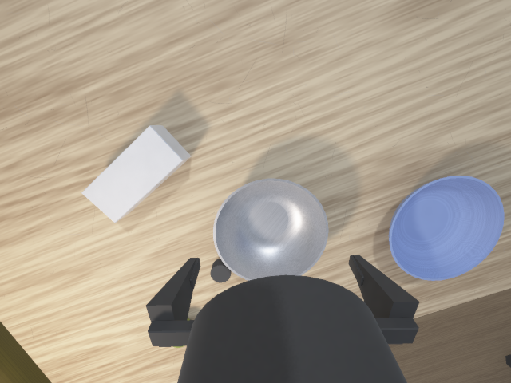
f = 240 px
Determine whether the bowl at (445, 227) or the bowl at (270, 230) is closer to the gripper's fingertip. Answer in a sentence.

Of the bowl at (445, 227) and the bowl at (270, 230), the fingers are closer to the bowl at (270, 230).

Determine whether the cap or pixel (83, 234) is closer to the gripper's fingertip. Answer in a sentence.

Of the cap and pixel (83, 234), the fingers are closer to the cap.

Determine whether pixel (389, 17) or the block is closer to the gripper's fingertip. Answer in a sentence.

Of pixel (389, 17) and the block, the fingers are closer to the block.

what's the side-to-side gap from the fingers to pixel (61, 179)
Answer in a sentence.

Lining my fingers up with pixel (61, 179) takes a sideways move of 11.1 inches to the left.

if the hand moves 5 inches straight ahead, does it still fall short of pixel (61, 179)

yes

